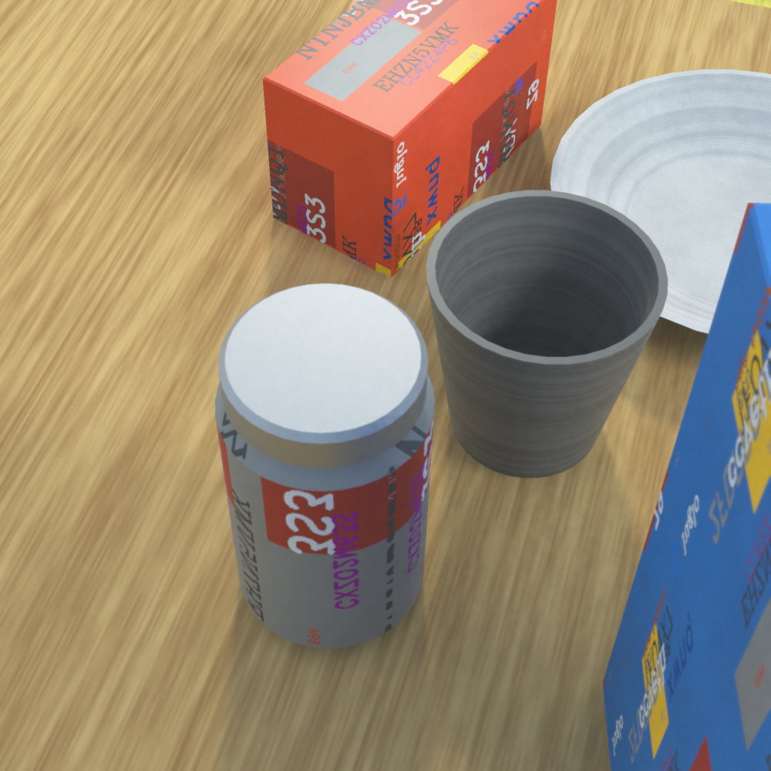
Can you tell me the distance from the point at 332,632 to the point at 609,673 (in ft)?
0.286

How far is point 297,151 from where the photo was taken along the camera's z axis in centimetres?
51.6

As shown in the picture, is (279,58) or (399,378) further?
(279,58)

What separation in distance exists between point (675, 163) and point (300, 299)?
26.3 cm

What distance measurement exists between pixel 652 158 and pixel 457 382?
0.611ft

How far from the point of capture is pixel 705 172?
57.1cm

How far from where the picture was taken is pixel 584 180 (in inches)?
21.62

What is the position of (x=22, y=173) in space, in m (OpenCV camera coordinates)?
(-0.157, -0.092, 0.572)

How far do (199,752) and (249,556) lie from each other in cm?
6.4

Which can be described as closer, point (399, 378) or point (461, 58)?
point (399, 378)

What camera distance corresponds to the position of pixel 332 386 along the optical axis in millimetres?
351

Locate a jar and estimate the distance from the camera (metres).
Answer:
[327,461], 0.348 metres

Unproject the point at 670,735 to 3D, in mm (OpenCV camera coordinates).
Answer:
(69, 85, 321)

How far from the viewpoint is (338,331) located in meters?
0.363

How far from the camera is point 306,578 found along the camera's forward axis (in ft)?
1.280

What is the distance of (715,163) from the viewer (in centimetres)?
57.5

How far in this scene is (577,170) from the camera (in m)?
0.549

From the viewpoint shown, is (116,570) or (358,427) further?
(116,570)
